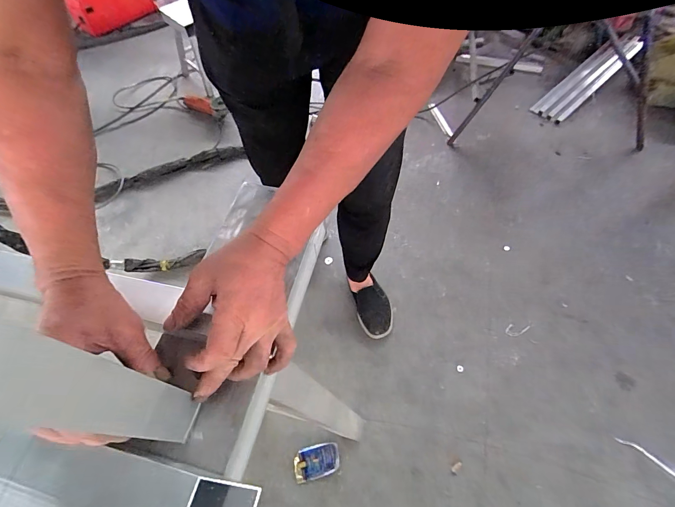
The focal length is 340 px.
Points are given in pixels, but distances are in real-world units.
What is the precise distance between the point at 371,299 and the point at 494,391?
1.346 feet

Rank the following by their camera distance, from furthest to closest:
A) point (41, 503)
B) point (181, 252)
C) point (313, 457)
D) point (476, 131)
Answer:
1. point (476, 131)
2. point (181, 252)
3. point (313, 457)
4. point (41, 503)

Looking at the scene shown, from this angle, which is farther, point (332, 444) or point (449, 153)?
point (449, 153)

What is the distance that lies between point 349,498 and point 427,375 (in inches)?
14.11

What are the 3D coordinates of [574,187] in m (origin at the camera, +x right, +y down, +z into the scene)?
(0.851, -0.236, 1.213)

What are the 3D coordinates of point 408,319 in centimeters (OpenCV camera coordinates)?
(21.4, 19.8, 102.5)

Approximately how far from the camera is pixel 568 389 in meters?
0.930

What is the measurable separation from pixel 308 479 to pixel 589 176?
1336mm

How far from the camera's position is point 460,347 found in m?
0.964

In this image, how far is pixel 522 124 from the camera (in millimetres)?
1385

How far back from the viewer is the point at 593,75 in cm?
137.6

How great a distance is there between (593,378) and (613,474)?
0.223 metres

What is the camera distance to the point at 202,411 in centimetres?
32.9

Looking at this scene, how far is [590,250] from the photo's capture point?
1.061 m

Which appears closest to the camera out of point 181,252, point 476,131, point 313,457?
point 313,457

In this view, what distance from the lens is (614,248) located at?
1.043 m

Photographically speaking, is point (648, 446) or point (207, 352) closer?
point (207, 352)

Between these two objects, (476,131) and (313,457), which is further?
(476,131)

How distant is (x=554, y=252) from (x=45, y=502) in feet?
4.106

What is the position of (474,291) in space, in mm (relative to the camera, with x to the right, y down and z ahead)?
(428, 119, 1058)

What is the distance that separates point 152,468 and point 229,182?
120.9cm

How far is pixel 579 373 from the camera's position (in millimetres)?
940

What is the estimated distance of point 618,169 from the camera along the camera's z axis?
118.7 centimetres
